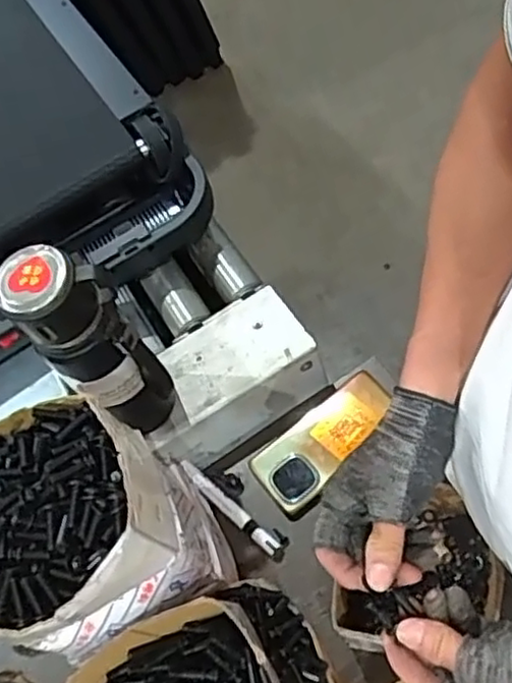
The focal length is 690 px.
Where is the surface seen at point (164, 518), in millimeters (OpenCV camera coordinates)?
(-70, 136, 531)

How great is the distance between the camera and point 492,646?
42.5 cm

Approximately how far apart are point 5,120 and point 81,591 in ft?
3.138

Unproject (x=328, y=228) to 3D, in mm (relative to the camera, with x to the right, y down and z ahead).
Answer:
(185, -288, 1757)

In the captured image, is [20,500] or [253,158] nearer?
[20,500]

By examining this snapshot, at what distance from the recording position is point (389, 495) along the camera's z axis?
18.21 inches

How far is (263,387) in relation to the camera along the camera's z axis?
2.405 feet

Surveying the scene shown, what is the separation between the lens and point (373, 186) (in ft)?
5.808

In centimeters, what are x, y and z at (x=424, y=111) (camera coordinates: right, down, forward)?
(44.4, -60.4, 179.9)

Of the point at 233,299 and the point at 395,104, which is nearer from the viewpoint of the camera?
the point at 233,299

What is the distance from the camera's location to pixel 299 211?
181.1 centimetres

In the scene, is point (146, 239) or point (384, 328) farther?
point (384, 328)

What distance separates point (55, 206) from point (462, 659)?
0.668 meters

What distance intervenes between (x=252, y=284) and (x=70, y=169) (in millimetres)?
630

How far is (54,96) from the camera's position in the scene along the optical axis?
117.4 cm

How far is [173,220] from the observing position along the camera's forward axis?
2.611 feet

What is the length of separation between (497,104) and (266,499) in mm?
445

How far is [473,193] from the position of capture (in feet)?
1.506

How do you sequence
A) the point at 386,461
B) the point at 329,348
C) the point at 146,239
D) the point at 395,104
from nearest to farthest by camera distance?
the point at 386,461 < the point at 146,239 < the point at 329,348 < the point at 395,104

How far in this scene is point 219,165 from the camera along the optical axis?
6.489 ft

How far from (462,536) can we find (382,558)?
8.72 inches

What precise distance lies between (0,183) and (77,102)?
0.205 m

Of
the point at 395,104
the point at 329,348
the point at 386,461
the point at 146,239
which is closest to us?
the point at 386,461
